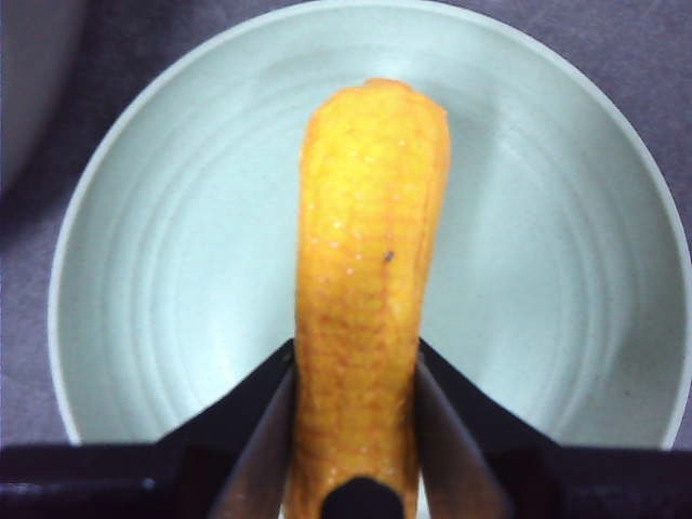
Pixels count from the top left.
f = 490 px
Operator: Is the corn near (368, 270) nearer the camera than the surface at (187, 325) is?
Robot: Yes.
Operator: What's the range from the camera to the plate near (174, 282)? (in inches) Use a full sentence.
Robot: The plate near (174, 282) lies at roughly 6.9 inches from the camera.
Operator: Along the viewing direction, how far away is the surface at (626, 276)? (in inches) Use a full sentence.
Robot: The surface at (626, 276) sits 6.4 inches from the camera.
Operator: Distance between the plate near (174, 282) and the corn near (368, 270) please
(in inches) Use a full sentence.
Robot: Measured in 3D, the distance from the plate near (174, 282) to the corn near (368, 270) is 4.0 inches.
Operator: distance from camera to the surface at (603, 366)? (in inches) Use a full sentence.
Robot: The camera is separated from the surface at (603, 366) by 6.5 inches.
Operator: Under 4.3 inches from the camera, the surface at (469, 294)?
Robot: No.
Operator: What's the distance from my viewpoint to the surface at (590, 84)? (in inches) Use a full sentence.
Robot: The surface at (590, 84) is at a depth of 6.1 inches.
Operator: Along the viewing direction, how far away is the surface at (604, 151)? (in inches) Use a full sentence.
Robot: Along the camera's viewing axis, the surface at (604, 151) is 6.2 inches out.
